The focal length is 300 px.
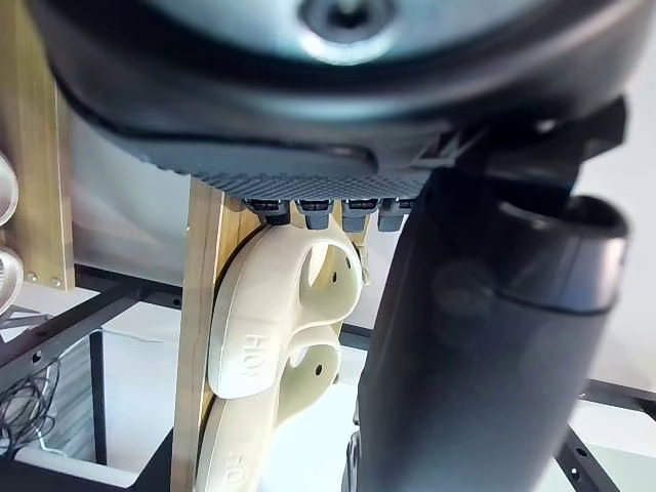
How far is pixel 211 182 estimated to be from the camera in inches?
3.03

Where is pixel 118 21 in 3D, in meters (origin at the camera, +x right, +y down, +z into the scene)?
(-0.026, -0.028, 0.035)

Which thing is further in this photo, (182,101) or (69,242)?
(69,242)

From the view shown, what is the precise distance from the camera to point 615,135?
0.08 metres

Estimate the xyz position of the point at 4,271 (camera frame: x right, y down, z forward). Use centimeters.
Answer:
(-38.8, 1.0, 34.3)

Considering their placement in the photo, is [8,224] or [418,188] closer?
[418,188]

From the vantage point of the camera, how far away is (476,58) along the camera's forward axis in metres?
0.04

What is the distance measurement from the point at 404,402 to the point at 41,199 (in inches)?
18.10

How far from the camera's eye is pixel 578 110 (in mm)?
45

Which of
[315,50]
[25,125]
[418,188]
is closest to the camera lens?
[315,50]

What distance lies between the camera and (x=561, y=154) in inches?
1.85

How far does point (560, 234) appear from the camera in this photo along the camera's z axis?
0.134ft

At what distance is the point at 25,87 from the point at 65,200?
4.57 inches

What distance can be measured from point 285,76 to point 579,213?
0.164 feet

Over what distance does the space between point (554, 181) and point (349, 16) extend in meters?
0.04

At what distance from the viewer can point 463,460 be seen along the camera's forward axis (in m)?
0.05

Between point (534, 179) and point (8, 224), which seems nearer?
point (534, 179)

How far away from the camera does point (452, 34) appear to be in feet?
0.13

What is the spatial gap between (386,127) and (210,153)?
0.03 metres

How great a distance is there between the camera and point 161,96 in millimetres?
44

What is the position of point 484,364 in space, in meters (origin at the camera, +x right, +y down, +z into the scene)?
(0.022, 0.016, 0.048)

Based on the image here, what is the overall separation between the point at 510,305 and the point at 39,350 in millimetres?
421

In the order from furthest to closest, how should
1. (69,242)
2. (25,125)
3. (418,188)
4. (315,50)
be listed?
1. (69,242)
2. (25,125)
3. (418,188)
4. (315,50)
